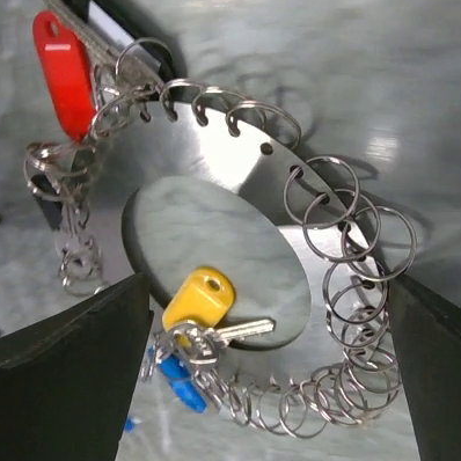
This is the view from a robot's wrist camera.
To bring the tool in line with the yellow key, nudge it left.
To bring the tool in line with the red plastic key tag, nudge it left.
